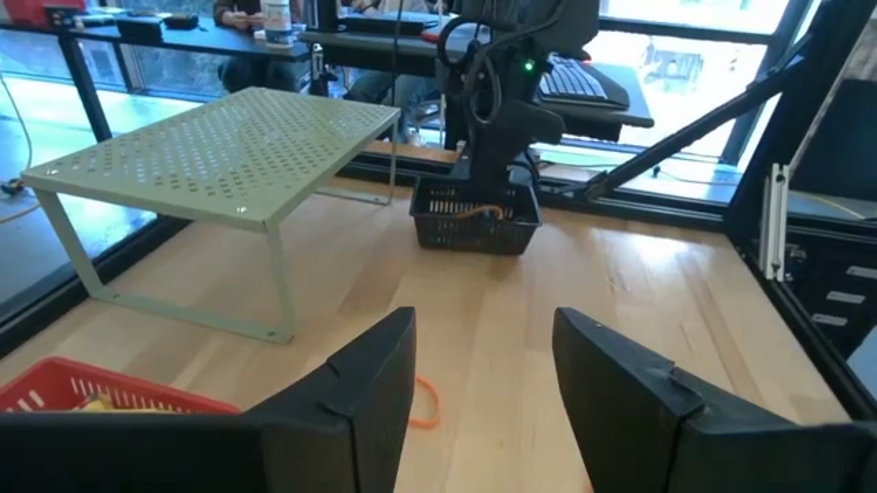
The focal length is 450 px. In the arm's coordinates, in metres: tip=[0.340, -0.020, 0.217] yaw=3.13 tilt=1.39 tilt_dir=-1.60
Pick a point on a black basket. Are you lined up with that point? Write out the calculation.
Black basket: pixel (483, 233)
Spot straight below the gripper: below the picture
Gap right in the picture ≈ 0.054 m
Gap up in the picture ≈ 0.382 m
Picture right, in the arm's axes = (cos(yaw), sin(yaw)) = (cos(3.13), sin(3.13)) = (-1.000, 0.012)
Picture up, in the arm's axes = (-sin(yaw), cos(yaw)) = (-0.012, -1.000)
Move = gap right · picture right + gap up · picture up = 0.054 · (-1.000, 0.012) + 0.382 · (-0.012, -1.000) = (-0.059, -0.381) m
New position = tip + move = (0.340, -0.020) + (-0.059, -0.381) = (0.281, -0.401) m
Length of the move = √((-0.059)² + (-0.381)²) = 0.386 m
Lined up (within 0.02 m)? 0.386 ≥ 0.02, so no
